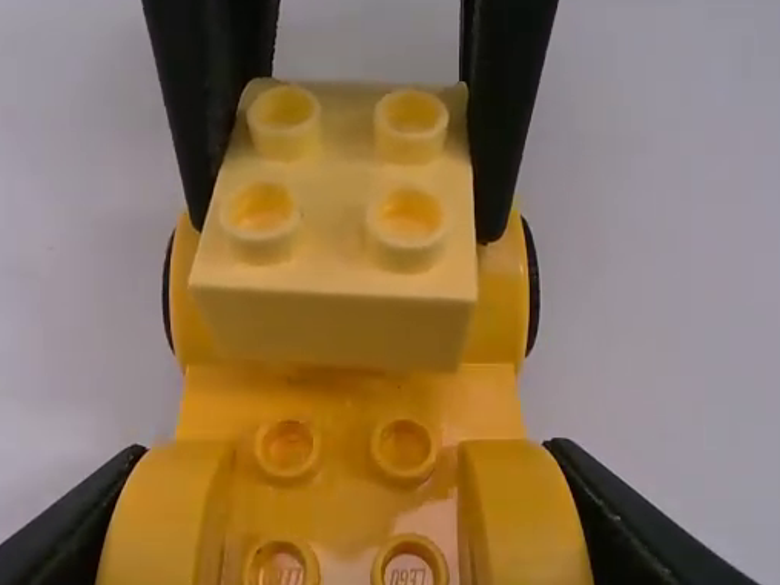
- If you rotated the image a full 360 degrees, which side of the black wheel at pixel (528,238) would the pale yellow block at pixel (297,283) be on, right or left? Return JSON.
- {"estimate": "left"}
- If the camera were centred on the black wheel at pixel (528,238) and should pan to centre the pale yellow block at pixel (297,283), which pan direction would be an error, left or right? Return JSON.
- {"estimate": "right"}
